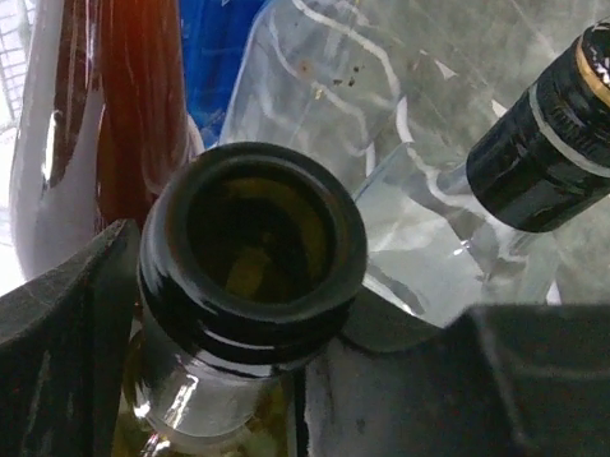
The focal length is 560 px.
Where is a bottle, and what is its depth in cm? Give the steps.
Location: (106, 142)
Edge pixels: (28, 72), (181, 72)
Apparent size = 181 - 28 = 153 px
Real size: about 4.3 cm
Distance = focal length * real size / apparent size = 560 * 4.3 / 153 = 15.7 cm
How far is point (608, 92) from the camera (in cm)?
10.2
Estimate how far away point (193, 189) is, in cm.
9.1
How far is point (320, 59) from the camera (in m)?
0.271
